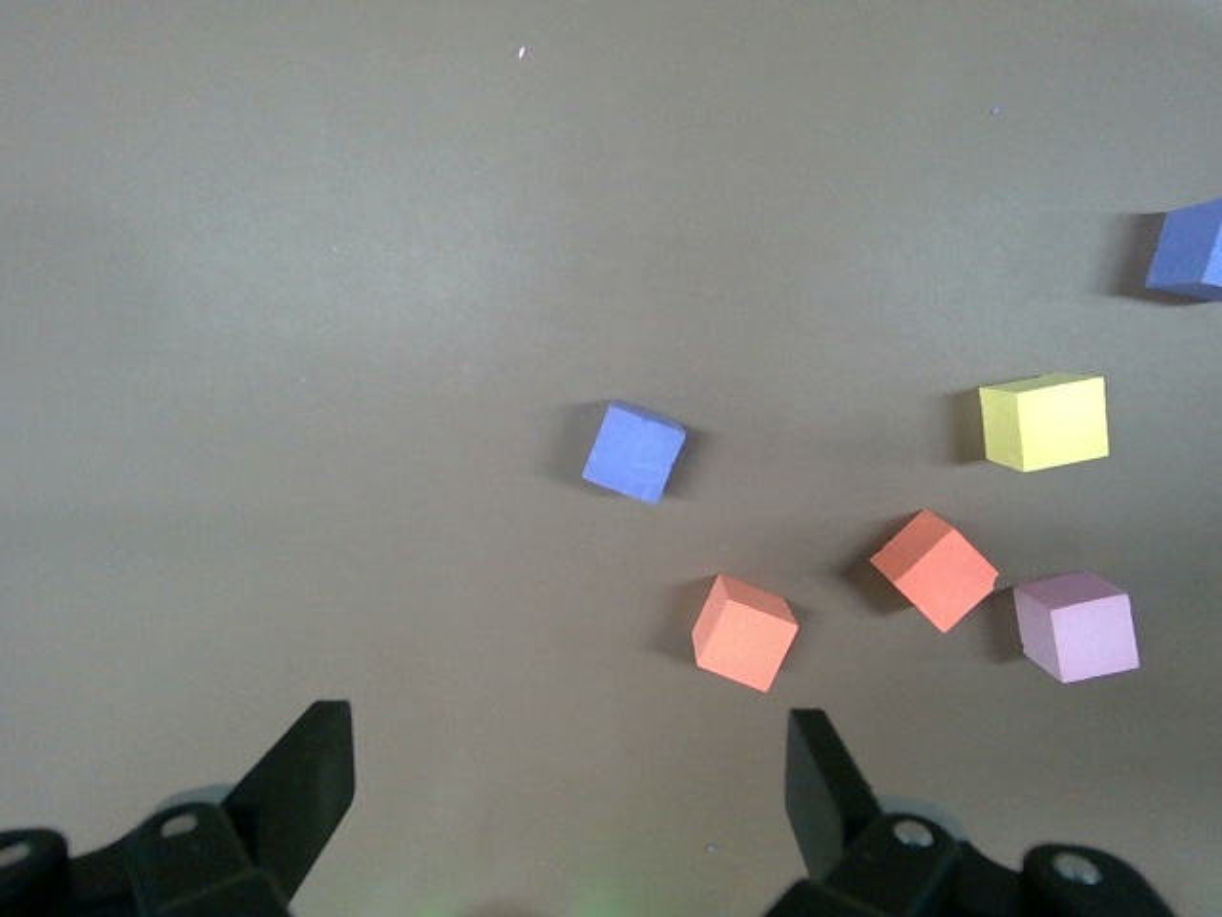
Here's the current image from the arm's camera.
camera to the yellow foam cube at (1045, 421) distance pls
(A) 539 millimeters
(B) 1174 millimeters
A
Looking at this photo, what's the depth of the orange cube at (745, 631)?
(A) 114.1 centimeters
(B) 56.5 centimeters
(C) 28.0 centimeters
B
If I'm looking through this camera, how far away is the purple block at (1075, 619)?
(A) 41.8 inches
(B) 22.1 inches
B
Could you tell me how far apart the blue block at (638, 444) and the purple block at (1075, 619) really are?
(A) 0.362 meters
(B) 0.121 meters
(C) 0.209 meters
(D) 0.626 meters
A
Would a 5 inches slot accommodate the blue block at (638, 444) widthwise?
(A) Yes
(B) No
A
